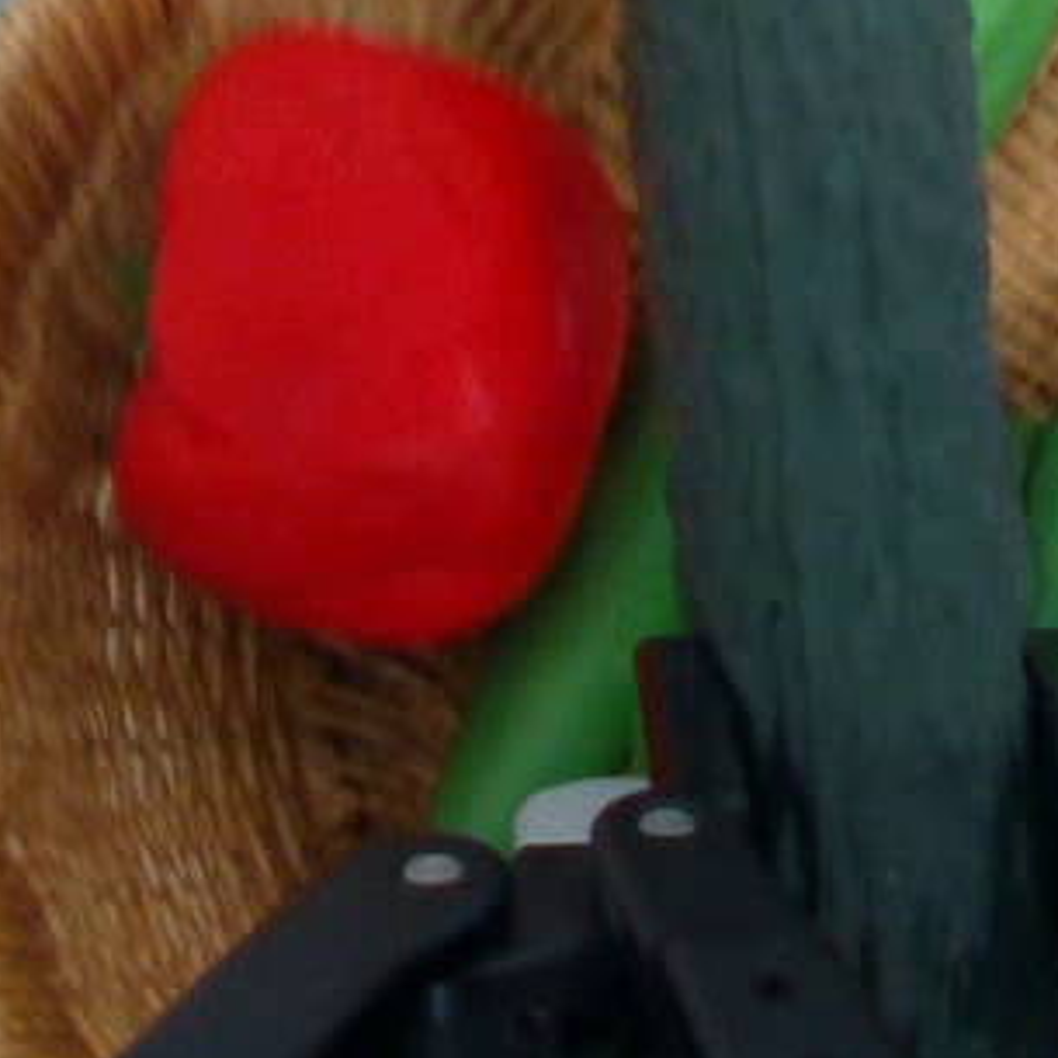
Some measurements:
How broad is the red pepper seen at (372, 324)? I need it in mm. around 63 mm
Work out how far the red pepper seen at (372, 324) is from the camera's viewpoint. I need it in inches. around 10 in
